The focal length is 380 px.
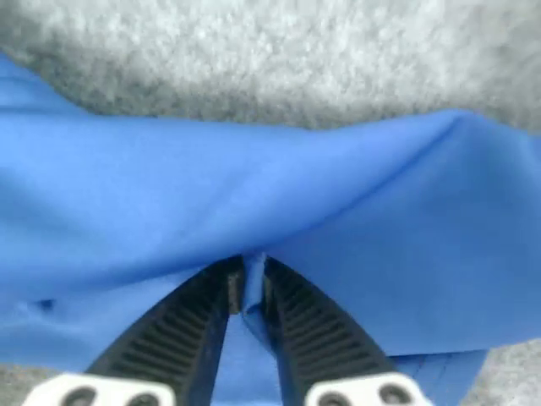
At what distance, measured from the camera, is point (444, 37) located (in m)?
0.117

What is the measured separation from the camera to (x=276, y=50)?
0.118 metres

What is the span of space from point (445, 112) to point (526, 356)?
125mm

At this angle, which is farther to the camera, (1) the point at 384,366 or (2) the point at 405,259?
(2) the point at 405,259

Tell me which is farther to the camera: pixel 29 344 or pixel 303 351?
pixel 29 344

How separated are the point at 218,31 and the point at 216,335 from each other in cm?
8.8

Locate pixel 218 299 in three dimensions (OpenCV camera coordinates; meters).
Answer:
(-0.017, 0.027, 0.108)

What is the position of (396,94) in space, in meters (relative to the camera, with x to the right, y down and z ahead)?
(0.038, -0.035, 0.123)

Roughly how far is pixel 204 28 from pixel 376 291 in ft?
0.343

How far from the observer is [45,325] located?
5.37 inches

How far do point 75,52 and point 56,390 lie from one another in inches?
3.80

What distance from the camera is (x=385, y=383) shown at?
75 millimetres

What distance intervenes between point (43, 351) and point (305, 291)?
0.104m

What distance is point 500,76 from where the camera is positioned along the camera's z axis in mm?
121

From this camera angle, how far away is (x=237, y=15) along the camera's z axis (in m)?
0.114

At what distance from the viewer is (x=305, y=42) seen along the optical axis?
0.383 ft

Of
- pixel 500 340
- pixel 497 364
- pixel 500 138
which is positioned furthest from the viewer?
pixel 497 364

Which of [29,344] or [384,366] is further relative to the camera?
[29,344]

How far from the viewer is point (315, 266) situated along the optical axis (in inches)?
5.36

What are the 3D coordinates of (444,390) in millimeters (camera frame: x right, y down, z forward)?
(64, 72, 147)

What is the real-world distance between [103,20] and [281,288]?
96 mm

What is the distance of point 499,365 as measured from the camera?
0.557 ft

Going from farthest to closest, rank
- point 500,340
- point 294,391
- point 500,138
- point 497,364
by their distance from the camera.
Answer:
point 497,364, point 500,340, point 500,138, point 294,391
